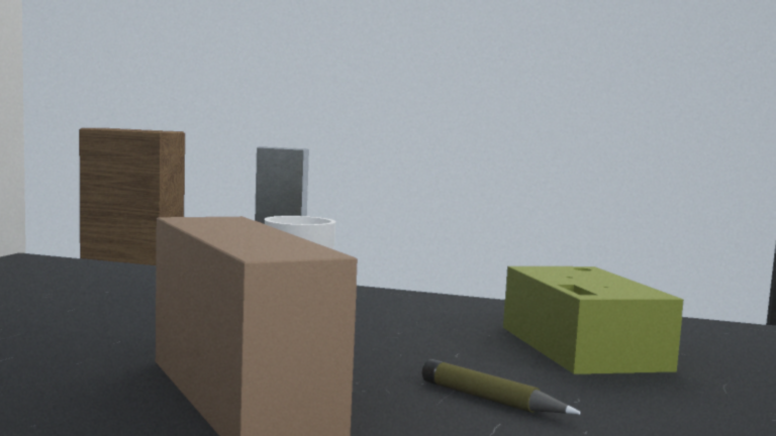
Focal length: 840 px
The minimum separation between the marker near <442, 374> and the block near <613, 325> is 90mm.
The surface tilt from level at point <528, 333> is 90 degrees.
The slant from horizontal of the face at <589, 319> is 90 degrees.
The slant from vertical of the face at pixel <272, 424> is 0 degrees.
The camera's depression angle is 7 degrees.
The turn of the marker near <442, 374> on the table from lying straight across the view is 39 degrees.
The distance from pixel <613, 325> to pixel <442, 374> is 145mm.
